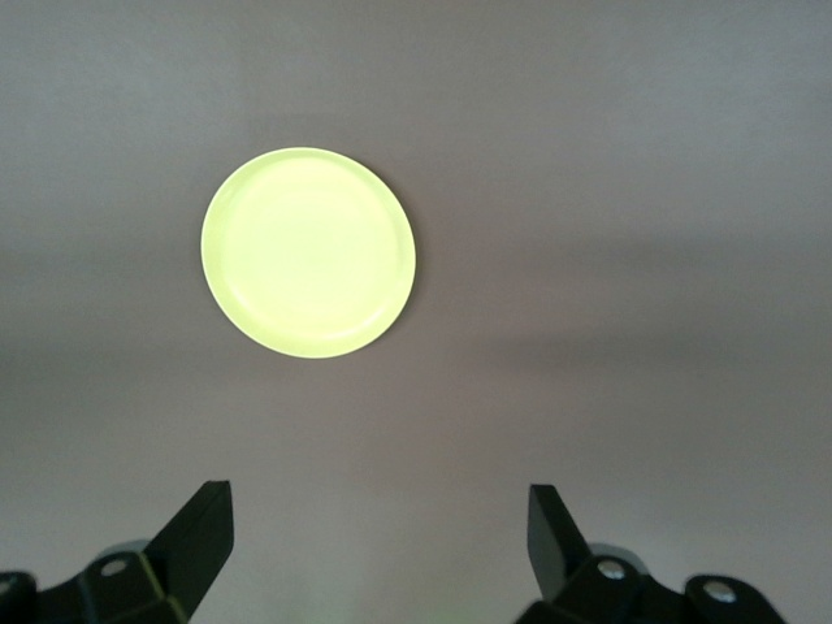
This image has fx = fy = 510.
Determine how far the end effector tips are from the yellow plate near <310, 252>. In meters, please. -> 0.317
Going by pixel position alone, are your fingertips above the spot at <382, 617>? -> yes
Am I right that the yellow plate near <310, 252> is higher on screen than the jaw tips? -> yes
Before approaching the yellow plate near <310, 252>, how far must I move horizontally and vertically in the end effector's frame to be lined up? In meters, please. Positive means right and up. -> -0.083, 0.081
